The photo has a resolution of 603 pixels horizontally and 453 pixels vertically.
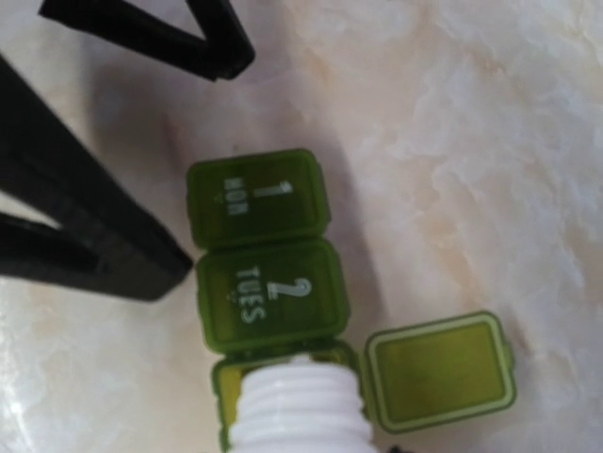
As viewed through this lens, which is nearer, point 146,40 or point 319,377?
point 319,377

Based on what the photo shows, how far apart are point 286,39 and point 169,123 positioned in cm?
6.1

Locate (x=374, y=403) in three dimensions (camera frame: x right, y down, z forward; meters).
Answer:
(0.022, 0.049, 0.128)

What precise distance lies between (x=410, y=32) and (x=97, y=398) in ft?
0.61

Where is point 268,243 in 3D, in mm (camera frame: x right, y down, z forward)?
(-8, 5, 138)

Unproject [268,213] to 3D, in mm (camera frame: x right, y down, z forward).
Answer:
(-8, -4, 139)

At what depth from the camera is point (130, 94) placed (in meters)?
0.18

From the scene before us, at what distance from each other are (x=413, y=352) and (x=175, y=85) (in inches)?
5.16

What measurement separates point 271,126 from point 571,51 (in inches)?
5.77

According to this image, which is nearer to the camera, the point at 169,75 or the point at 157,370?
the point at 157,370

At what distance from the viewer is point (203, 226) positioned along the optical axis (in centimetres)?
13.7

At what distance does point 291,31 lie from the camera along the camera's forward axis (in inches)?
7.59

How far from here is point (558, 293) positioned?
161 mm

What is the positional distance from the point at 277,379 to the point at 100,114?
13.3 centimetres

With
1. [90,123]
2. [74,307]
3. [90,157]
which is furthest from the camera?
[90,123]

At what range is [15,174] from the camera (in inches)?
2.60

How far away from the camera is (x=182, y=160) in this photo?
0.17m

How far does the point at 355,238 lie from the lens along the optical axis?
16.4 cm

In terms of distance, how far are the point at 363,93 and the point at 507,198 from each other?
0.225 ft

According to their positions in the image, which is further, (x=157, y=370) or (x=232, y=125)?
(x=232, y=125)

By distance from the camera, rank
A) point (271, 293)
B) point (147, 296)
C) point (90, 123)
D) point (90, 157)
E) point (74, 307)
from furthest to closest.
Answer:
point (90, 123) → point (74, 307) → point (271, 293) → point (147, 296) → point (90, 157)

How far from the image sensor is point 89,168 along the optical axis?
0.250 ft

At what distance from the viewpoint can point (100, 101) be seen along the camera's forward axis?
17.8 centimetres
